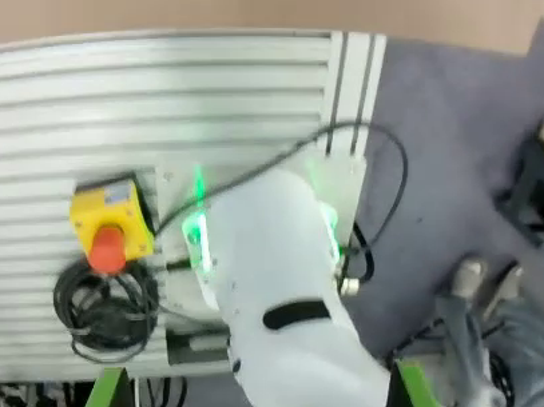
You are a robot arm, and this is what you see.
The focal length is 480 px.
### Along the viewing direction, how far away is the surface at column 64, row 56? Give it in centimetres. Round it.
43 cm.

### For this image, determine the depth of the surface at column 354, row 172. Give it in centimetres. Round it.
57 cm.

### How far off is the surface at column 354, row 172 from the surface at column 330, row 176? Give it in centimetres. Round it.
3 cm.

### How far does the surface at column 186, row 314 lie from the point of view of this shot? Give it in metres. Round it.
0.66 m.

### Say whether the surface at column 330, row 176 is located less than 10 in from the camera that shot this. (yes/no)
No.

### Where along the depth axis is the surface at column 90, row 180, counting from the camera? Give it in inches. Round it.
21 in.

